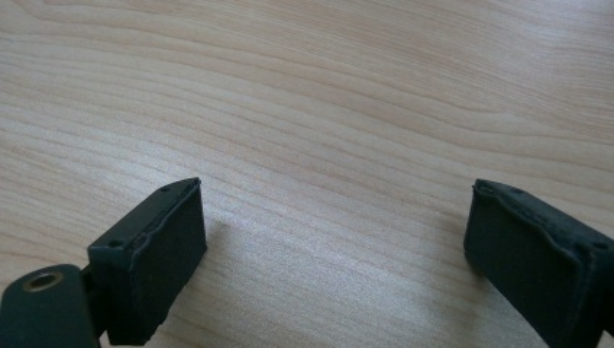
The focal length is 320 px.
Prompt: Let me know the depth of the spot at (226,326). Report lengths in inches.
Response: 3.7 inches

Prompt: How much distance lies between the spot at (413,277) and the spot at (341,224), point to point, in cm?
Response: 2.8 centimetres

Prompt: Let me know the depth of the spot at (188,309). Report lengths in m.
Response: 0.095 metres

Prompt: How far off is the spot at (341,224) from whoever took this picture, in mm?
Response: 107 millimetres

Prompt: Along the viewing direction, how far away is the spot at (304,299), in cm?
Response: 9.6 centimetres

